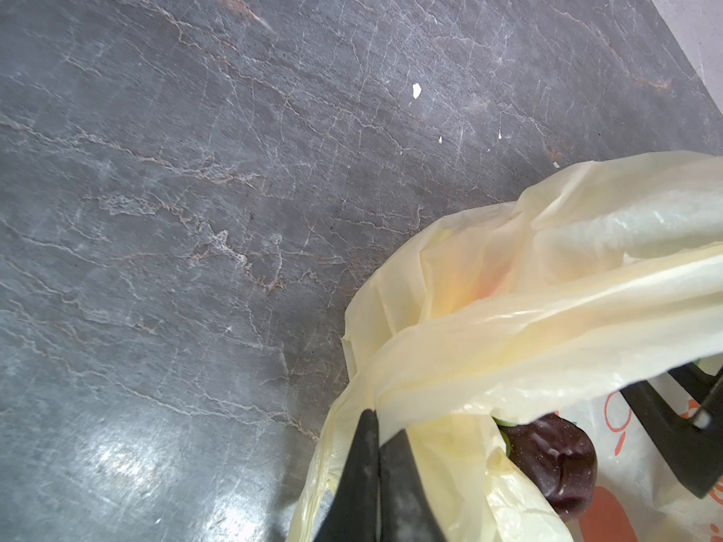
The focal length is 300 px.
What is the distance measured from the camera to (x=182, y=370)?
143 mm

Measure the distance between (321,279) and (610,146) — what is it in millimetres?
286

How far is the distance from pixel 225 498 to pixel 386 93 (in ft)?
0.719

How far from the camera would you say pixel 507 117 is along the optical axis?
0.722 ft

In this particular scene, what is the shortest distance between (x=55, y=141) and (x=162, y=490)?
14.6 cm

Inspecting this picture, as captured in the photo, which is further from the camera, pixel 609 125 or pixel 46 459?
pixel 609 125

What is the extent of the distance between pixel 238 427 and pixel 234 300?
55mm

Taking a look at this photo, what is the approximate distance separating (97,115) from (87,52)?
28 mm

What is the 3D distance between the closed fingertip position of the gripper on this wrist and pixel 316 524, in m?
0.087

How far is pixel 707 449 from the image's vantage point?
107 mm

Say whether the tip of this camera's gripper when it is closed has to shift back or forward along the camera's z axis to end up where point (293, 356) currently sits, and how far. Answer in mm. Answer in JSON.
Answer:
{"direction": "forward", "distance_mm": 62}

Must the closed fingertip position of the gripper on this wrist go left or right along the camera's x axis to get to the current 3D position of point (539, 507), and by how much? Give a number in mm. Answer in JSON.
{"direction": "right", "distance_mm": 68}

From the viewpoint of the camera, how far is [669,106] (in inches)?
11.72

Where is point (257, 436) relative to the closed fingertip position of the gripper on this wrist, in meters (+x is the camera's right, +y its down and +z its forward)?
(-0.054, 0.026, 0.054)

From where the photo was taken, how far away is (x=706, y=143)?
12.47 inches

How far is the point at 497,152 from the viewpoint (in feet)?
0.702

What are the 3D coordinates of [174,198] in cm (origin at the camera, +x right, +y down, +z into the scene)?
(-8.7, -3.2, 14.8)

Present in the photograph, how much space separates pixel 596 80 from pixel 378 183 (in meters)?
0.249

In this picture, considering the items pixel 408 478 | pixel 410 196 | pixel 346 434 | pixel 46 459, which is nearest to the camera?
pixel 408 478

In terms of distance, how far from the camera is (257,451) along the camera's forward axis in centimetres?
15.0

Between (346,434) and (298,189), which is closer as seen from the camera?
(346,434)

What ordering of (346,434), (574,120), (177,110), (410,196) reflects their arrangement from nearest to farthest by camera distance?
(346,434)
(177,110)
(410,196)
(574,120)

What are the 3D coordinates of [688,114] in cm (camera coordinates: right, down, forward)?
(36.8, -16.4, 30.9)

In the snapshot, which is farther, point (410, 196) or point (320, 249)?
point (410, 196)

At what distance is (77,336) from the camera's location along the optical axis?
133mm

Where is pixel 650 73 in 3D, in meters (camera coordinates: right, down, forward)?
(0.304, -0.194, 0.291)

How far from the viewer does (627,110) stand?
0.272 m
